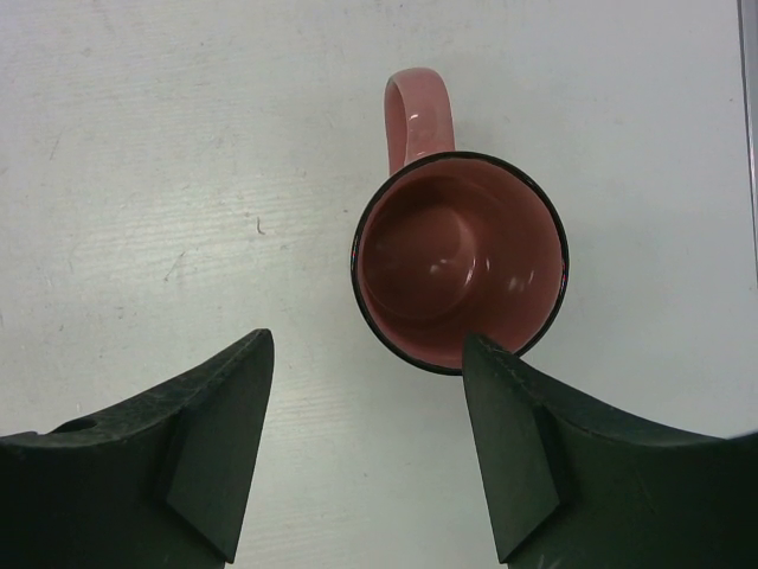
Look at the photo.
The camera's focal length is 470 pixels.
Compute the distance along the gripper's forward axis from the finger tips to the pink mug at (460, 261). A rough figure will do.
116 millimetres
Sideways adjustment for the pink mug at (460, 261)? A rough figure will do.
right: 55 millimetres
